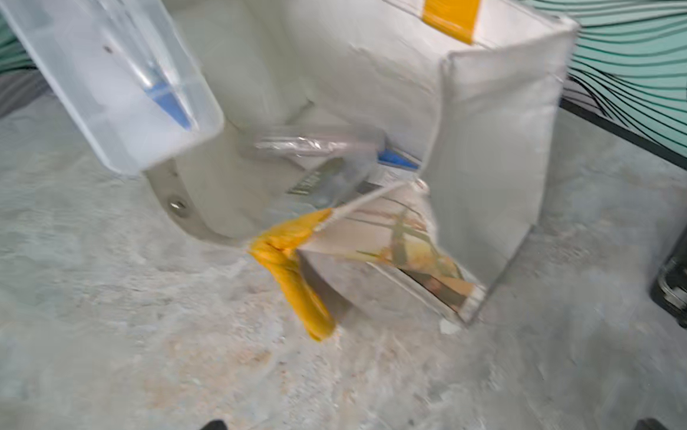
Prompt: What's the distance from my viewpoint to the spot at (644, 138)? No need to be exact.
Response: 43 centimeters

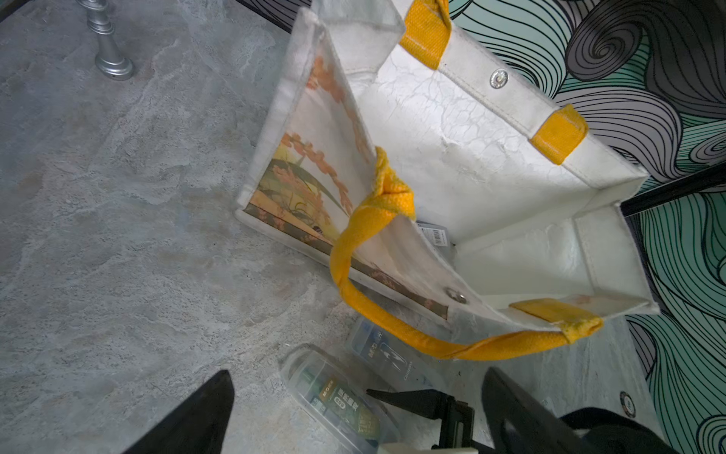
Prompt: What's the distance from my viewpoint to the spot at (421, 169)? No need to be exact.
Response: 29 centimeters

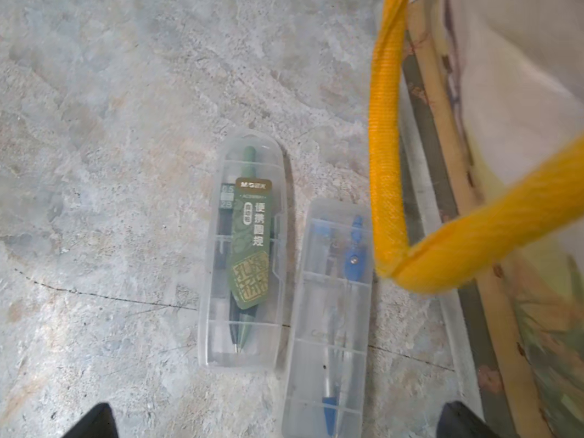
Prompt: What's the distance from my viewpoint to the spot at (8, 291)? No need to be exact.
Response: 20 centimeters

